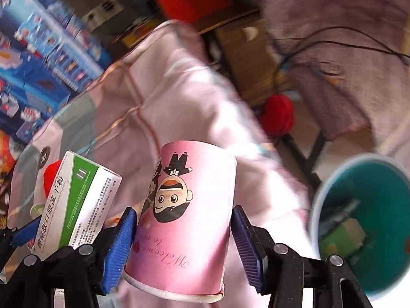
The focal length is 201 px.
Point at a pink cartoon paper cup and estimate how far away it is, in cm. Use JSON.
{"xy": [186, 211], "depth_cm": 9.6}
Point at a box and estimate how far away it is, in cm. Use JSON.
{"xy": [78, 198], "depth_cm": 15.5}
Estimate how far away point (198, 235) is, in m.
0.09
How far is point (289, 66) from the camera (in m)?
0.36
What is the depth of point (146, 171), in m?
0.32
